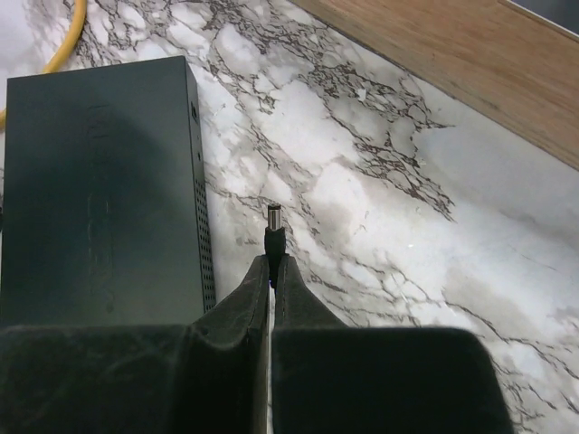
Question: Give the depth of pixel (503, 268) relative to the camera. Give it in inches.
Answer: approx. 7.7 in

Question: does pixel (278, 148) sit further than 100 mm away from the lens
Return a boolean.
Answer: true

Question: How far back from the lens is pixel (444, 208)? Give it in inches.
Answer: approx. 8.0 in

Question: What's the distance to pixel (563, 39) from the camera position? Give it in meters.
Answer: approx. 0.208 m

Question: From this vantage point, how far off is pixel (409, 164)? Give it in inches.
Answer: approx. 8.2 in

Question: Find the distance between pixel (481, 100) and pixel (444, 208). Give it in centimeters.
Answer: approx. 6.7 cm

